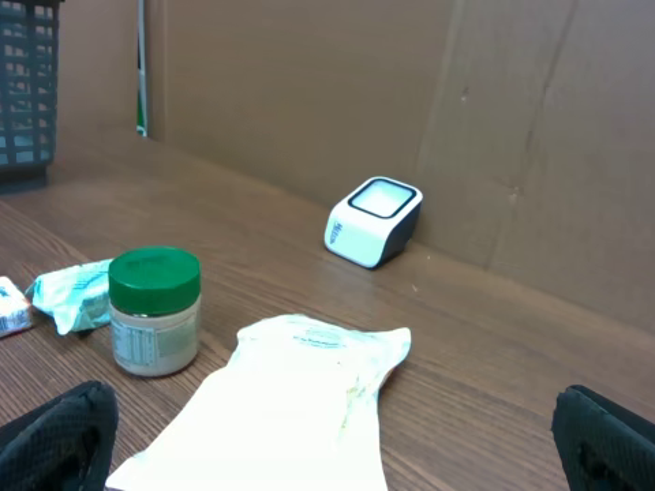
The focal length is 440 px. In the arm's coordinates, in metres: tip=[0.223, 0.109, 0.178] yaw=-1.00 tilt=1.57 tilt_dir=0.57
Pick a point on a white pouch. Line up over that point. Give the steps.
White pouch: pixel (274, 428)
Spot straight below the gripper: below the image
Gap right in the image ≈ -0.019 m
Gap up in the image ≈ 0.141 m
Image right, in the arm's axes = (cos(yaw), sin(yaw)) = (cos(-1.00), sin(-1.00)) = (0.540, -0.841)
Image up, in the arm's axes = (-sin(yaw), cos(yaw)) = (0.841, 0.540)
Move = gap right * image right + gap up * image up = -0.019 * (0.540, -0.841) + 0.141 * (0.841, 0.540) = (0.108, 0.092) m
Target = tip + move = (0.223, 0.109) + (0.108, 0.092) = (0.331, 0.201) m
Length of the move = sqrt(0.108^2 + 0.092^2) = 0.142 m
Already lined up (within 0.02 m)? 0.142 >= 0.02, so no
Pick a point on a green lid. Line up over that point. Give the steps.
Green lid: pixel (153, 272)
Spot straight below the gripper: below the image
Gap right in the image ≈ -0.127 m
Gap up in the image ≈ 0.217 m
Image right, in the arm's axes = (cos(yaw), sin(yaw)) = (cos(-1.00), sin(-1.00)) = (0.540, -0.841)
Image up, in the arm's axes = (-sin(yaw), cos(yaw)) = (0.841, 0.540)
Move = gap right * image right + gap up * image up = -0.127 * (0.540, -0.841) + 0.217 * (0.841, 0.540) = (0.114, 0.224) m
Target = tip + move = (0.223, 0.109) + (0.114, 0.224) = (0.337, 0.333) m
Length of the move = sqrt(0.114^2 + 0.224^2) = 0.251 m
Already lined up (within 0.02 m)? 0.251 >= 0.02, so no
